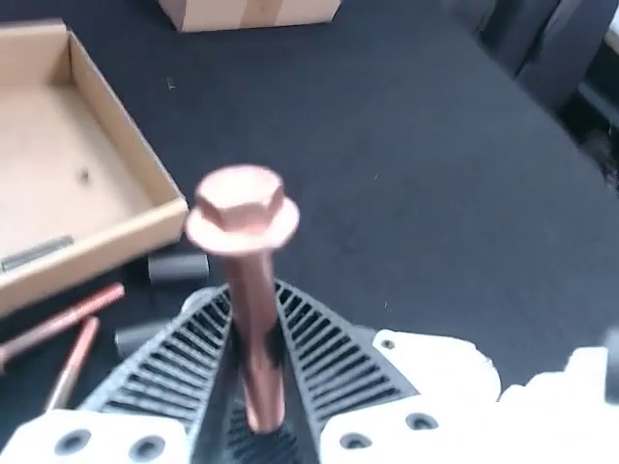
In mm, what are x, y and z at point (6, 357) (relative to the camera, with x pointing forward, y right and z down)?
(210, -147, 61)

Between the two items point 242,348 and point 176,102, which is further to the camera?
point 176,102

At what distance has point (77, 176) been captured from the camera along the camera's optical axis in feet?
0.926

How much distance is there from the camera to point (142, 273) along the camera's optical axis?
0.262 meters

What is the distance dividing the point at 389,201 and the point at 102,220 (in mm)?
213

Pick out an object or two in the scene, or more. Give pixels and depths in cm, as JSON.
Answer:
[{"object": "bolt", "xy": [241, 217], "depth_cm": 8.0}]

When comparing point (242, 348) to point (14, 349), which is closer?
point (242, 348)

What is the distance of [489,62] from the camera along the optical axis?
56.8cm

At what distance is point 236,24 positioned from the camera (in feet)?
1.410

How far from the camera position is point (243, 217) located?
0.261ft

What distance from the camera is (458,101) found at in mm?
488

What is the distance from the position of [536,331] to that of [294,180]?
214 mm

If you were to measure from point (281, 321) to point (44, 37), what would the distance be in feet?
1.024

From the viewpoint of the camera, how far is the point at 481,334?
0.309m

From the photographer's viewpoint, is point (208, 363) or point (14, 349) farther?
point (14, 349)

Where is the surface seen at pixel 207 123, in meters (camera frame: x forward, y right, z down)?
(0.347, -0.082, -0.085)

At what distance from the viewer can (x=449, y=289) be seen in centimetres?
32.4

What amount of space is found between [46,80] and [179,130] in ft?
0.326
